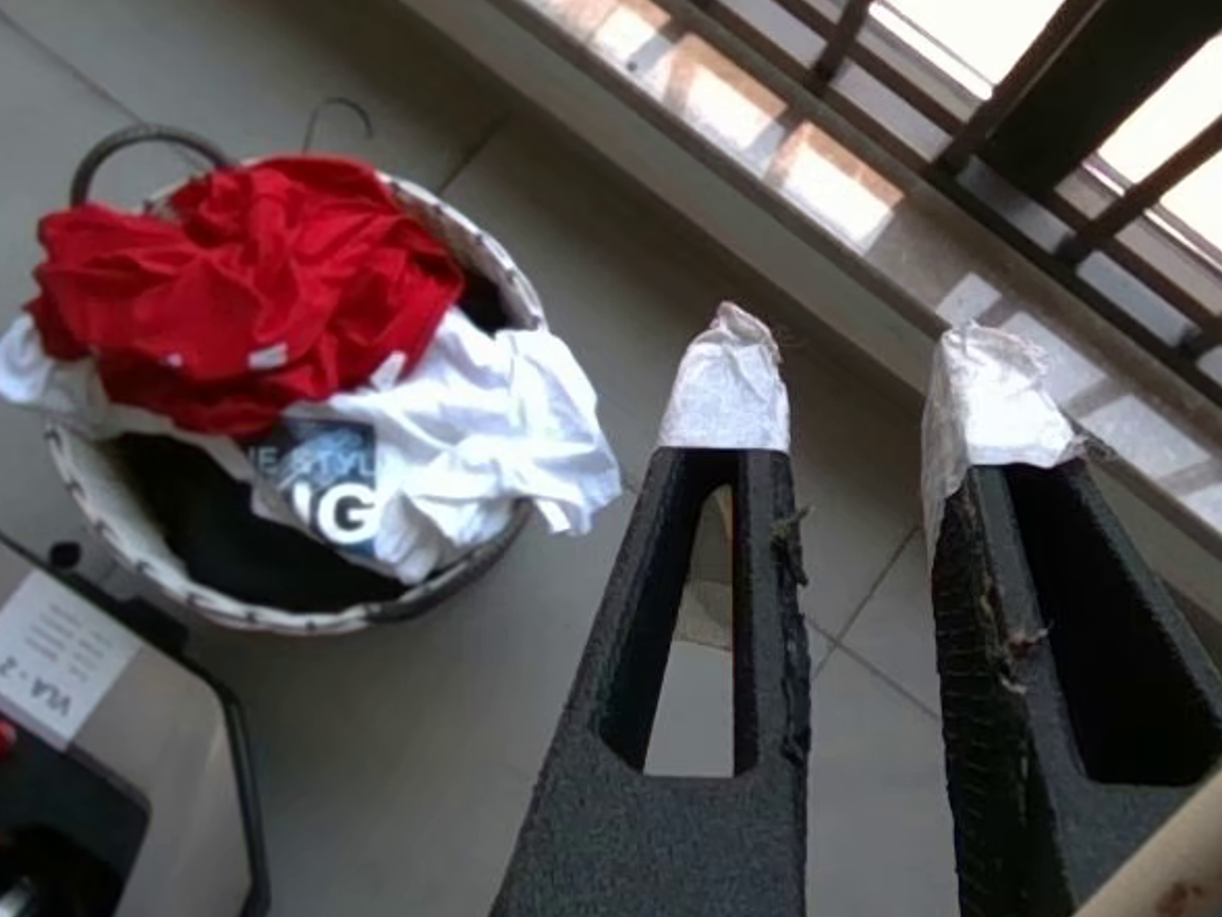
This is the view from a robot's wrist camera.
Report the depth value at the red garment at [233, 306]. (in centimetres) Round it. Around 91 centimetres.
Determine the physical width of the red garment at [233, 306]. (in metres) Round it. Around 0.18 metres.
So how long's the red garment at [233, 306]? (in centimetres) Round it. Around 29 centimetres.
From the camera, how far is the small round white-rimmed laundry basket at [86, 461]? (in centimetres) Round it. Around 98 centimetres.
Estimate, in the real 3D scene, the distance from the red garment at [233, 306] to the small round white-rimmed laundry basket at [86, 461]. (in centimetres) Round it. Around 19 centimetres.
